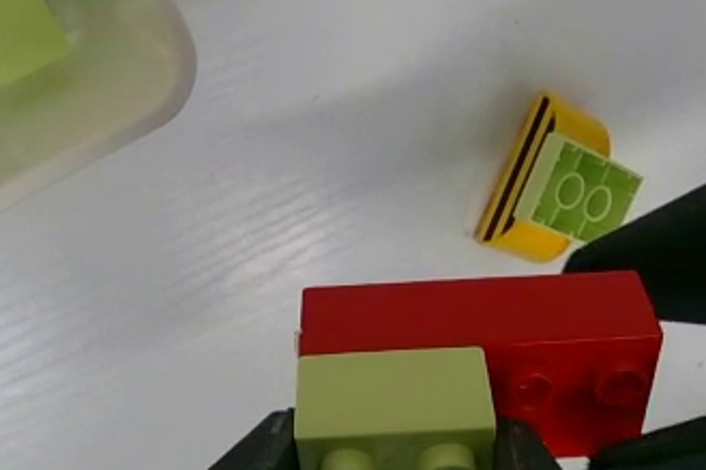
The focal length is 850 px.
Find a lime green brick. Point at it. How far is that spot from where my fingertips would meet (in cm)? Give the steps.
Where the fingertips would meet: pixel (380, 437), depth ≈ 14.9 cm
Lime green brick: pixel (578, 194), depth ≈ 30.1 cm
Forward = object depth - fingertip depth = 30.1 - 14.9 = 15.2 cm
Right of the fingertips ≈ 6.5 cm
Down from the fingertips ≈ -7.0 cm
Total distance = √(forward² + right² + down²) = √(15.2² + 6.5² + (-7.0)²) = 18.0 cm
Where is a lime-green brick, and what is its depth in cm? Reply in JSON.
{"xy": [393, 426], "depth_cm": 13.2}
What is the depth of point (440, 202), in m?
0.318
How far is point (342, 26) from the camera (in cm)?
26.9
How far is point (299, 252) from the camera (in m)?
0.293
